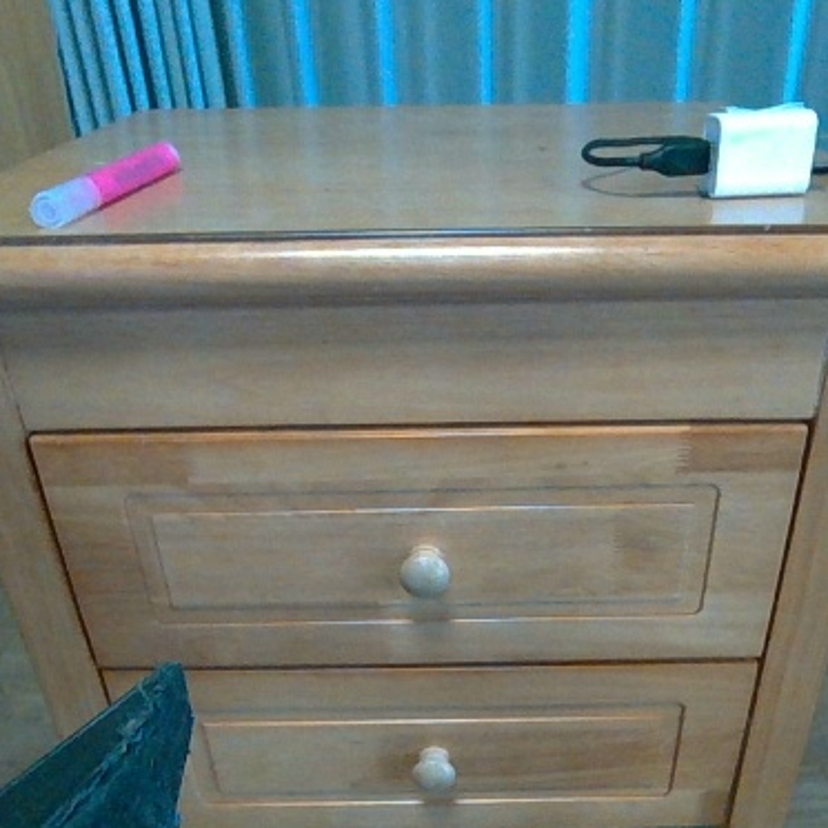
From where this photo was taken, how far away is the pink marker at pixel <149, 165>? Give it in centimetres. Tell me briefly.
Depth: 45.0 cm.
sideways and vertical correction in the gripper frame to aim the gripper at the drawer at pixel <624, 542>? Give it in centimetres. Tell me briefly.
Go 7.2 cm to the right and 17.9 cm down.
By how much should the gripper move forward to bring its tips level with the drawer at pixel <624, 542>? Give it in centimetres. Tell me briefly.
The drawer at pixel <624, 542> is 29.9 cm ahead.
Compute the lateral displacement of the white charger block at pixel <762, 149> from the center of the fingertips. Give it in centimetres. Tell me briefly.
Probably 12.8 cm to the right.
